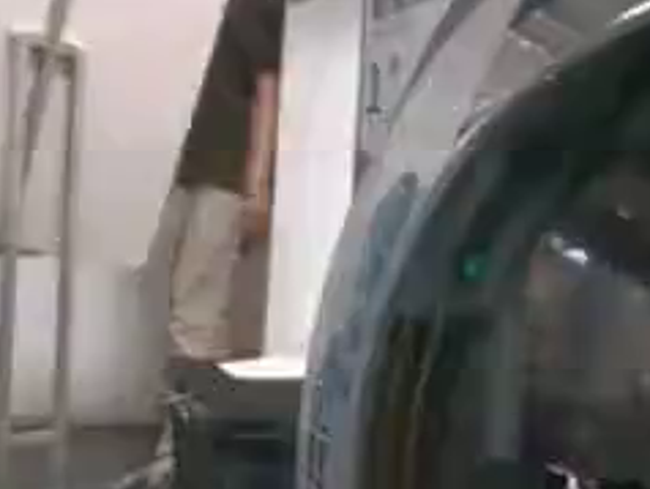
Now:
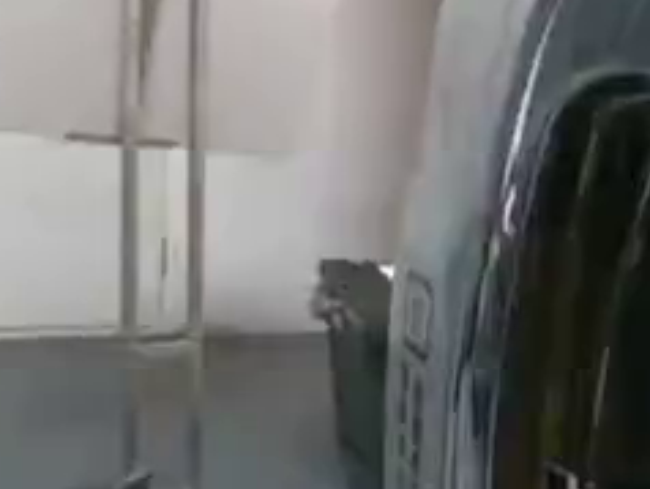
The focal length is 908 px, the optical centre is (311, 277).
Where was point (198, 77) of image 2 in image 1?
[68, 197]
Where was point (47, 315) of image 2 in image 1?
out of view
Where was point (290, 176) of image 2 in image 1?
[123, 273]
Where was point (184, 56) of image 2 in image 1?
[56, 177]
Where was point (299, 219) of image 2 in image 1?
[130, 314]
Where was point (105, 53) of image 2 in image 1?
out of view
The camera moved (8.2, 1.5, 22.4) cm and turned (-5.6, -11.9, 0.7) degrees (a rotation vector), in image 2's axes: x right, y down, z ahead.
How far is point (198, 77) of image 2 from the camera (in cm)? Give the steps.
Match in image 1: (68, 197)
Lens distortion: small
With the camera's turn undone = (68, 197) rotated by (5.6, 11.9, -0.7) degrees = (259, 112)
Disparity in x = 259 − 198 = 61 px
Pixels from centre = 259 − 311 = -52 px
Depth = (focal length × move right − pixels from centre × move ahead) / disparity = (908 × 8.2 − (-52) × 22.4) / 61 = (7445.6 − (-1164.8)) / 61 = 8610.4 / 61 = 141.2 cm
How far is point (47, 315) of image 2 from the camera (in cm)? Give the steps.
Match in image 1: out of view, so can't triangulate
Estimated depth ≈ 316.8 cm
